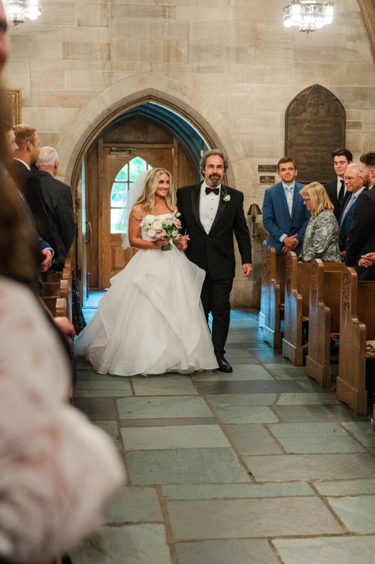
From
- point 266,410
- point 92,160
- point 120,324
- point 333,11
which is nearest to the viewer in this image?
point 266,410

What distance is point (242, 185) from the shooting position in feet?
31.4

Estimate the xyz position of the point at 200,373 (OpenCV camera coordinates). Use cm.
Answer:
(11, 78, 571)

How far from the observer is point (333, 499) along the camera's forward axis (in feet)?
10.4

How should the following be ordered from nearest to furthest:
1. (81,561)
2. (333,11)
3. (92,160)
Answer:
(81,561)
(333,11)
(92,160)

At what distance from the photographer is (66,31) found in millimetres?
9094

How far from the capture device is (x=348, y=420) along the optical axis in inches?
176

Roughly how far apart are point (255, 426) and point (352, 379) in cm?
84

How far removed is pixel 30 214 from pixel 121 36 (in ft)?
25.2

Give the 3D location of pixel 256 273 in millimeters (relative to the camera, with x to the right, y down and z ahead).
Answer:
(1003, -124, 9711)

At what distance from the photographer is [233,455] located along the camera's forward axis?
378cm

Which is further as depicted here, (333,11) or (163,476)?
(333,11)

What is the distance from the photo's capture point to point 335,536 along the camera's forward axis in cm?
280

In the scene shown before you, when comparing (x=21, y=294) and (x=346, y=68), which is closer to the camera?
(x=21, y=294)

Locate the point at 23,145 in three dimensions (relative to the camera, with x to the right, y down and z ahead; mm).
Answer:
(-1056, -877, 4289)

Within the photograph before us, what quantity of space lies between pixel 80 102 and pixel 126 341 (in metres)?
4.78

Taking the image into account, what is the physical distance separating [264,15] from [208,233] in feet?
16.1

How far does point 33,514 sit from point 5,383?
6.5 inches

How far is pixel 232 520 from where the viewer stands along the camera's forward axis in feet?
9.65

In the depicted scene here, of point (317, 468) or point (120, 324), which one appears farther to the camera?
point (120, 324)

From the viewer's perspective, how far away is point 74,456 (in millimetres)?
827

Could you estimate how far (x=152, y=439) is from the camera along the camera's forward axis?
4.03m

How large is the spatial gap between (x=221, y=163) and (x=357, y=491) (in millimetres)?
3341
